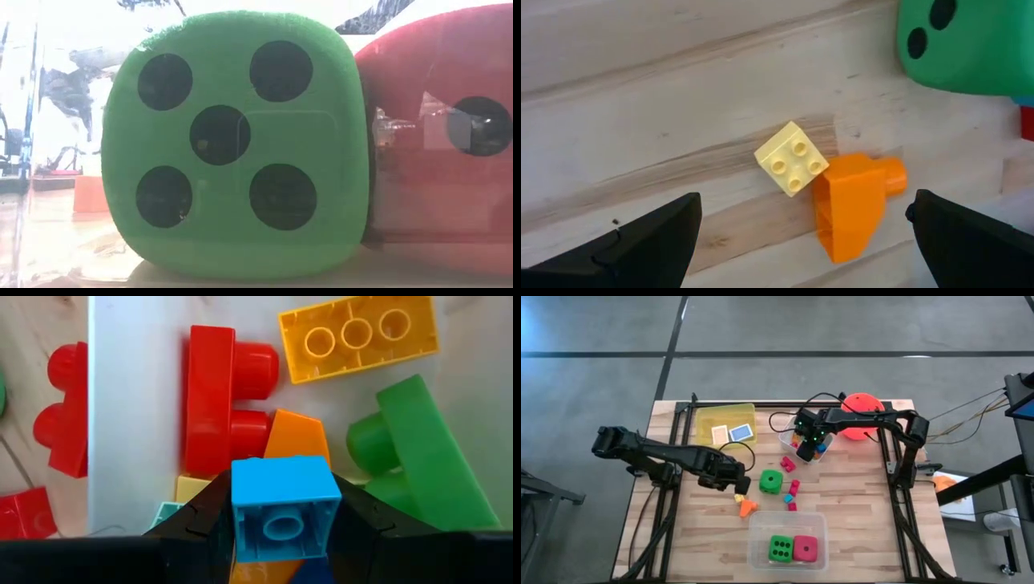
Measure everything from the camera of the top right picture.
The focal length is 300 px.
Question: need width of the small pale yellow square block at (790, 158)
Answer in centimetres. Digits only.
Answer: 3.1

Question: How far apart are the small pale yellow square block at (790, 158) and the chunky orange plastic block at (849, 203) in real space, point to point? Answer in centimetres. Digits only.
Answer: 4.6

